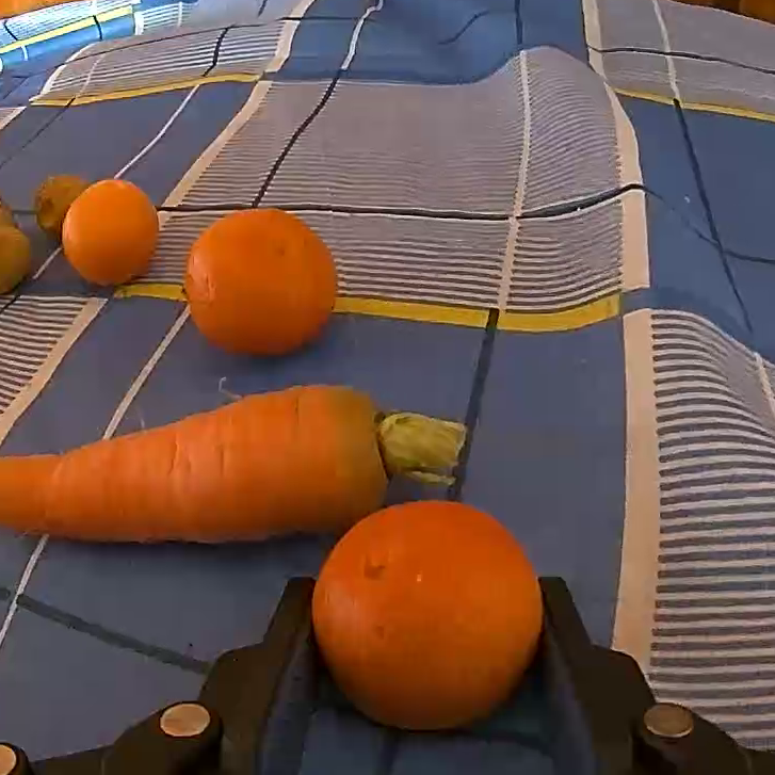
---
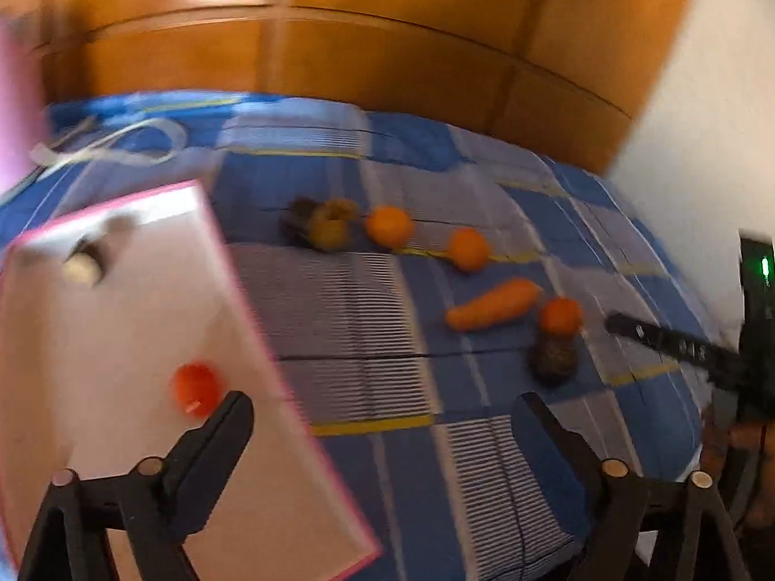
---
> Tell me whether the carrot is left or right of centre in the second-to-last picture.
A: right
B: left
B
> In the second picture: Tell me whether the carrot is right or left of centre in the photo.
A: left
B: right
B
